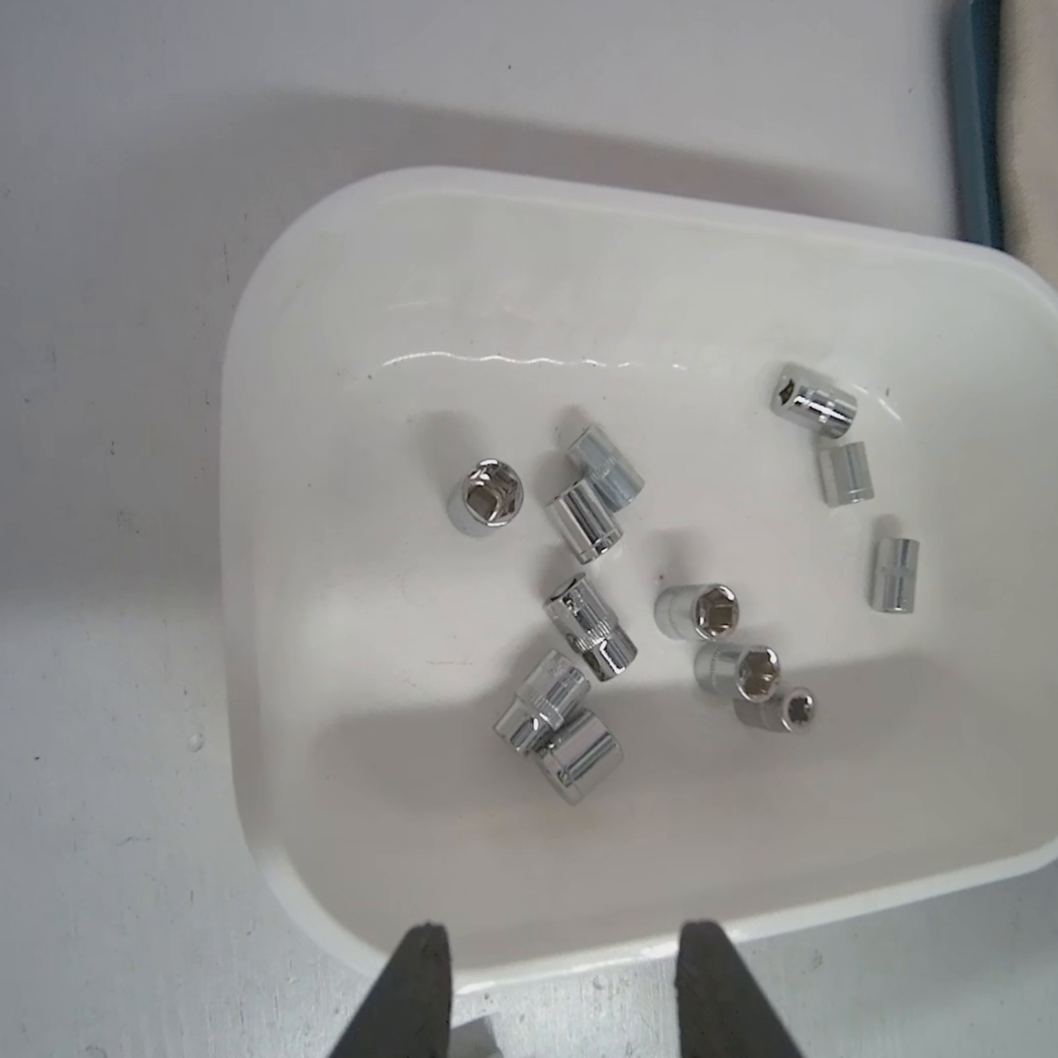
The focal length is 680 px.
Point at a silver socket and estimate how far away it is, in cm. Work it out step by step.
Pixel: (699, 612)
Opposite edges: (654, 612), (739, 612)
Size in the image = 739 - 654 = 85 px
Real size ≈ 2.8 cm
Distance = focal length · real size / size in the image = 680 · 2.8 / 85 = 22.4 cm
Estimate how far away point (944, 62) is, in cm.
28.5
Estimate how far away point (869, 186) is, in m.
0.270
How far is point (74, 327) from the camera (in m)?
0.185
